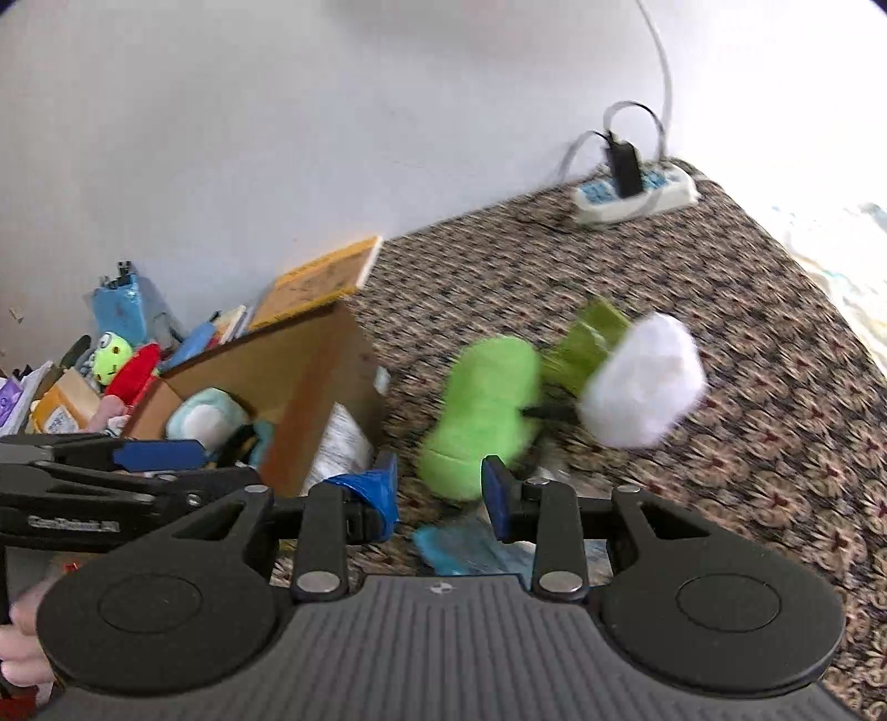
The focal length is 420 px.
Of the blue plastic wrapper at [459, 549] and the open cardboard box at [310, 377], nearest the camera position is the blue plastic wrapper.
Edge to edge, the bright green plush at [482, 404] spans 70 mm.
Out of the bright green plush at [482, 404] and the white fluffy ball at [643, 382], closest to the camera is the white fluffy ball.
